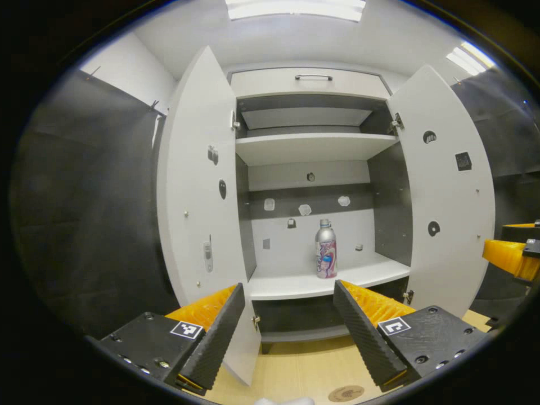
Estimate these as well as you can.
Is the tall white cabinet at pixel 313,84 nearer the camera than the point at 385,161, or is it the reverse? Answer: tall white cabinet at pixel 313,84
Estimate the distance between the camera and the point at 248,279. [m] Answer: 0.478
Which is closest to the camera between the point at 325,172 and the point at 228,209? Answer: point at 228,209
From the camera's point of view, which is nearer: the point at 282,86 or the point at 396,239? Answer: point at 282,86
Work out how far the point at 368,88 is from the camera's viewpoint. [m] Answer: 0.375
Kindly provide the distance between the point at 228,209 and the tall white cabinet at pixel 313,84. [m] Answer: 0.436
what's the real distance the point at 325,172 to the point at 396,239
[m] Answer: 0.382
